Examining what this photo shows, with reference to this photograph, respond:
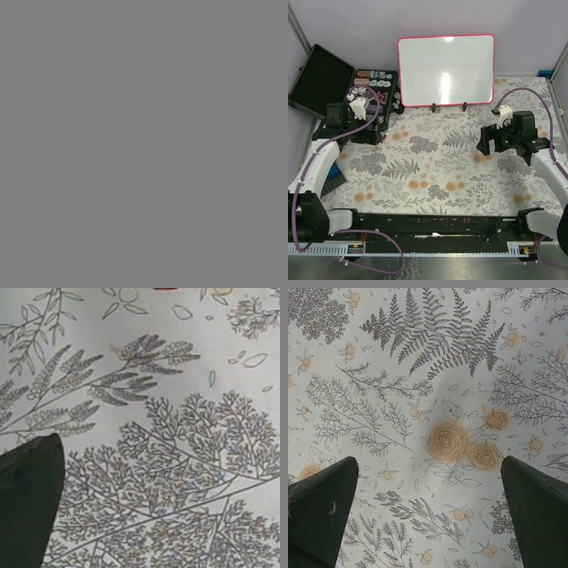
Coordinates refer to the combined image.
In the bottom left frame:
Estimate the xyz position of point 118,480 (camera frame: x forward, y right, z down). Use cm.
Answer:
(28.2, -0.8, 2.2)

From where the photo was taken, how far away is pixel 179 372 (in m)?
0.274

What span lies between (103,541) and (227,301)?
0.390 ft

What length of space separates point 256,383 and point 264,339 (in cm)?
2.0

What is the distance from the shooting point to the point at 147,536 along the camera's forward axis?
0.939 ft

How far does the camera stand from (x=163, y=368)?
0.274 meters

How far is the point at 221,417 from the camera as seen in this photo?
0.278m

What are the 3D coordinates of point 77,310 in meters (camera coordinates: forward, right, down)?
(0.269, -0.026, -0.050)

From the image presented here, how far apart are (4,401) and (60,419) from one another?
2.4cm

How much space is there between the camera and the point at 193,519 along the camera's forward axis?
0.285 meters

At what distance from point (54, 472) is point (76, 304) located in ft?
0.418

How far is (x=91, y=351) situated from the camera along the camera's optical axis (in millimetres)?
272

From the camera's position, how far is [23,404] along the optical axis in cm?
27.5

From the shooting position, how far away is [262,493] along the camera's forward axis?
284mm

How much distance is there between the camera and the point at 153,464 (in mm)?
281

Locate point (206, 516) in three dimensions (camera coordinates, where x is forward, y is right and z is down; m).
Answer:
(0.285, 0.031, 0.040)
